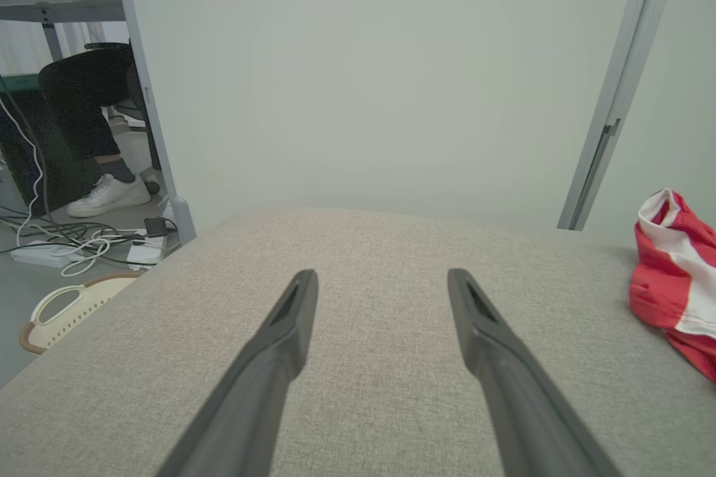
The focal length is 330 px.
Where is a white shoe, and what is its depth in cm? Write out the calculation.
Pixel: (106, 195)
Edge pixels: (101, 177), (110, 210)
Apparent size = sqrt((110 - 101)**2 + (210 - 177)**2) = 34 px
Actual size ~ 13.9 cm
Depth = focal length * actual size / apparent size = 330 * 13.9 / 34 = 134.9 cm
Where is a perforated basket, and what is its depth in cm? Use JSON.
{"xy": [61, 315], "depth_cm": 69.5}
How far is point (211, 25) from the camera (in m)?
0.659
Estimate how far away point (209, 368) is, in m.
0.243
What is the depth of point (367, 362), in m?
0.249
